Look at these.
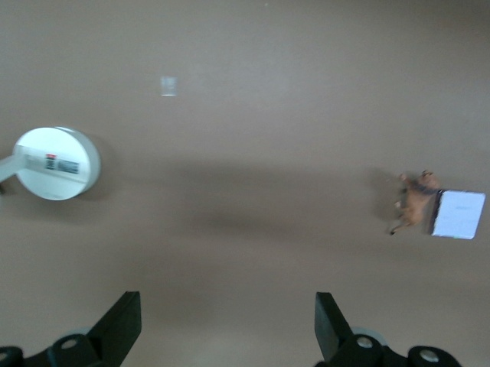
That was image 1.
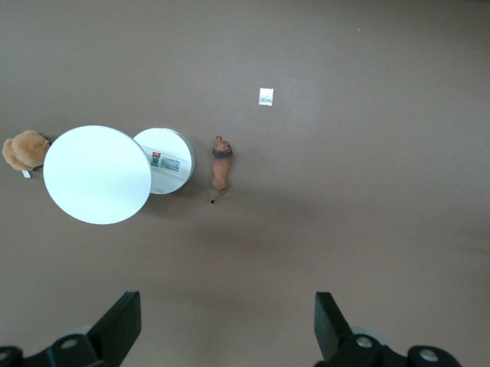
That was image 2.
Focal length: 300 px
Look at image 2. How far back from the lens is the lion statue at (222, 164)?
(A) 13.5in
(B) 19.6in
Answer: (B) 19.6in
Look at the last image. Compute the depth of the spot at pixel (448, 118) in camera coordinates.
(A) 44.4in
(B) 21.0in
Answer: (B) 21.0in
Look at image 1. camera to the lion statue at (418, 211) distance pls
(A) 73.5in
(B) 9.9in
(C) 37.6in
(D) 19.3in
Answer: (D) 19.3in
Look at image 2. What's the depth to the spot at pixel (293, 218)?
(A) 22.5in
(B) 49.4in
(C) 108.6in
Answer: (A) 22.5in
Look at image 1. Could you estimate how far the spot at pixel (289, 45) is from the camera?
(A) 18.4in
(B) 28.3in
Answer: (A) 18.4in
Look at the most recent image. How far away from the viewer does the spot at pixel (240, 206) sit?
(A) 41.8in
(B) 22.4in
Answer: (B) 22.4in
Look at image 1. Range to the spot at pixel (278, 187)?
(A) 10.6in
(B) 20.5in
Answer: (B) 20.5in
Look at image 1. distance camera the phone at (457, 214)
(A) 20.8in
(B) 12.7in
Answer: (A) 20.8in
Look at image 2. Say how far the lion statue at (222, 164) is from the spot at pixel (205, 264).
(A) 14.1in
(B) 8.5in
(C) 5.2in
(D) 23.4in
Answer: (B) 8.5in
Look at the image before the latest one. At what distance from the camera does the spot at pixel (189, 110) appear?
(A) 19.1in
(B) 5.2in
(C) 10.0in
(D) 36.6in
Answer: (A) 19.1in
